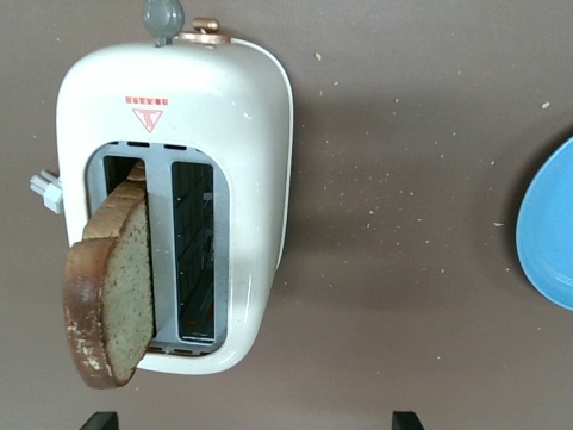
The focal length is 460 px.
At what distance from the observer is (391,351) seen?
0.494m

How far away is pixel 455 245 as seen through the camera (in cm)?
44.4

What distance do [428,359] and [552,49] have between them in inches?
12.53

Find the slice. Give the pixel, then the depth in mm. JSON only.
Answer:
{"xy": [116, 290], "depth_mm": 244}

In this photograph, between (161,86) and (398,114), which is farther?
(398,114)

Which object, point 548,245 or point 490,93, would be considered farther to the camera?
point 548,245

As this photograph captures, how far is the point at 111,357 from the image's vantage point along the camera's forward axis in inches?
9.53

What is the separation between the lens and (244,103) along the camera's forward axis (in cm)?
26.0

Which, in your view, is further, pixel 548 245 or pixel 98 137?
pixel 548 245

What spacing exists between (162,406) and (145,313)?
31.2 cm

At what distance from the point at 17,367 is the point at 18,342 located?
4.0cm

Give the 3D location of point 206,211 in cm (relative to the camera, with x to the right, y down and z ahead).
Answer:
(-5.8, -0.2, 33.5)

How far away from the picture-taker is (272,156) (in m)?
0.284

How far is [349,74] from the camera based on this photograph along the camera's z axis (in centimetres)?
39.7

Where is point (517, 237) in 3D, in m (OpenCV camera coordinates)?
(0.209, 0.021, 0.415)

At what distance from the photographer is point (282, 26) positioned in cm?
38.9

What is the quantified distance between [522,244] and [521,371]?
164 mm

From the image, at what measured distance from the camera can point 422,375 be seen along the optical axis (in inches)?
19.80
